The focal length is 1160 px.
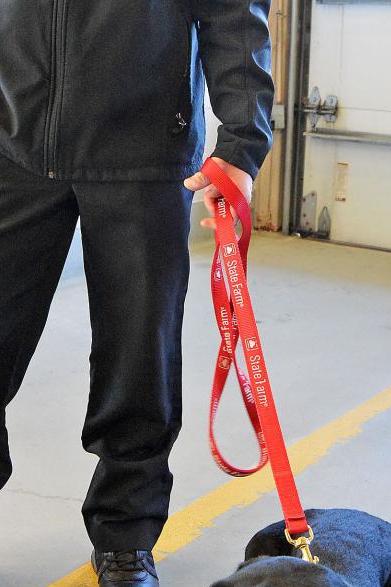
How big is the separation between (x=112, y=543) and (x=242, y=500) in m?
0.68

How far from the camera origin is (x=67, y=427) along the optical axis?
3.47m

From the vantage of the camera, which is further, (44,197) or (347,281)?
(347,281)

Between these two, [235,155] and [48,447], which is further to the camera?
[48,447]

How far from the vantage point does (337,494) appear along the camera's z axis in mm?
3077

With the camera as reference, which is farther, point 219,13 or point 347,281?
point 347,281

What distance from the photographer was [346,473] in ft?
10.6

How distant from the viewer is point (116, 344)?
2345mm

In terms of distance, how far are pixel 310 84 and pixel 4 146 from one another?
432 cm

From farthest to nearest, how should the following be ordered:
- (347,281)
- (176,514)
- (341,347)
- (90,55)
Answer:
1. (347,281)
2. (341,347)
3. (176,514)
4. (90,55)

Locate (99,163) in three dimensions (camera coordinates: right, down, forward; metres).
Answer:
(-0.18, -0.25, 2.21)

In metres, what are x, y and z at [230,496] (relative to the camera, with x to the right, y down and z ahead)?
(0.09, 0.54, 3.08)

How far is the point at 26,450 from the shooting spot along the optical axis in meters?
3.29

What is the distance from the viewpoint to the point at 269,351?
4.34 meters

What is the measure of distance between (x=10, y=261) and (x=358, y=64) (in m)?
4.22

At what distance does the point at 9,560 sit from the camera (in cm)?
266

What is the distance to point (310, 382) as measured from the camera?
4.00m

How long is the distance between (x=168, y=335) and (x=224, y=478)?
0.95 m

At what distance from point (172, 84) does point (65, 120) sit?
0.22 meters

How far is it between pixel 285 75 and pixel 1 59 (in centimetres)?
431

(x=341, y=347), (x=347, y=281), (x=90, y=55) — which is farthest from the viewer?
(x=347, y=281)

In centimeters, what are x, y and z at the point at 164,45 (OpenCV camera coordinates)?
(-6, -47, 222)

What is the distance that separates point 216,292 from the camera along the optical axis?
2.15 metres
